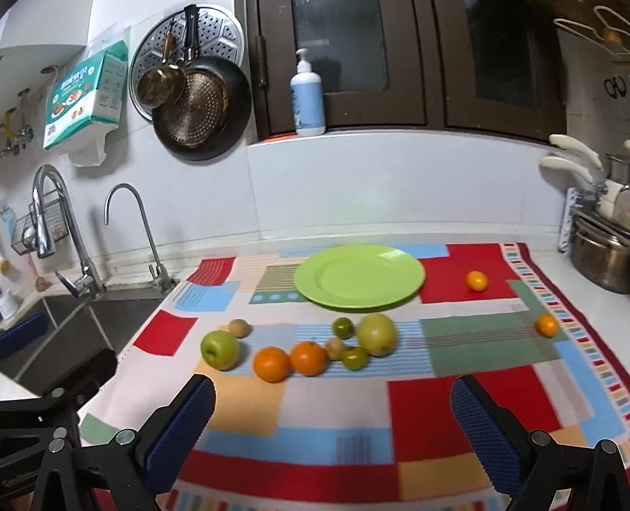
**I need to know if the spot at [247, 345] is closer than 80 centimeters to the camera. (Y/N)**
Y.

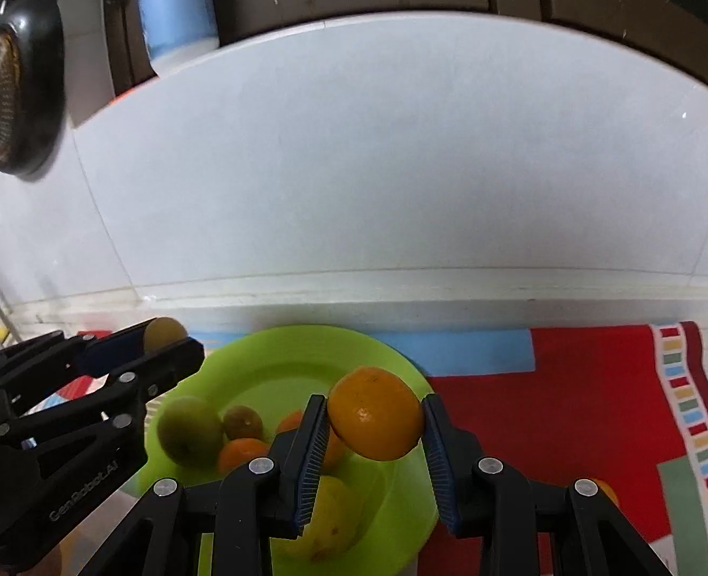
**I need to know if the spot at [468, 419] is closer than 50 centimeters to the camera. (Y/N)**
Y.

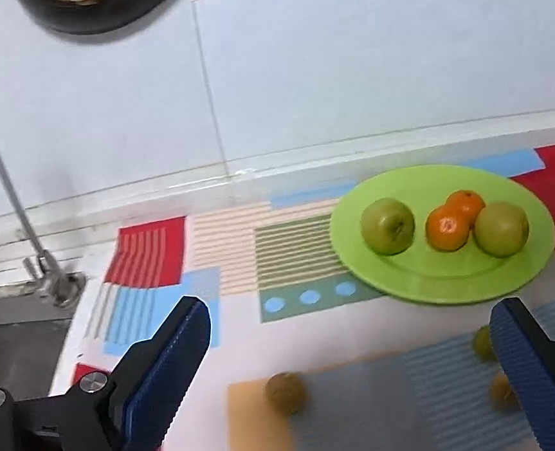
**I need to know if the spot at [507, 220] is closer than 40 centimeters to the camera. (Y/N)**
Y.

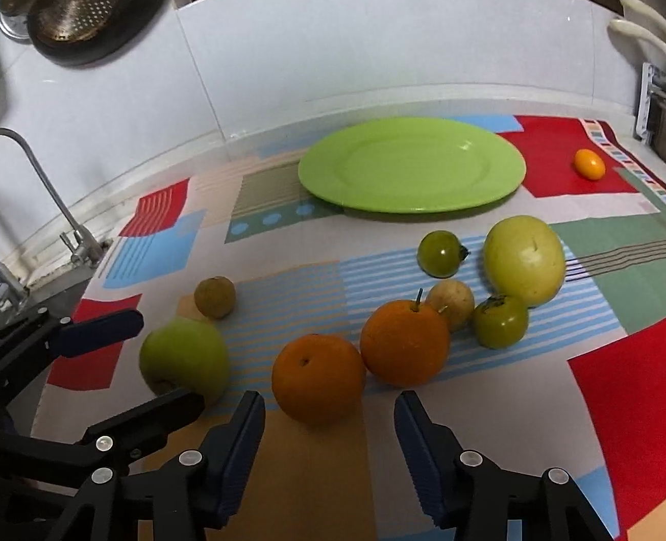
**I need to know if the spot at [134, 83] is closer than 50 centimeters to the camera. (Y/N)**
Y.

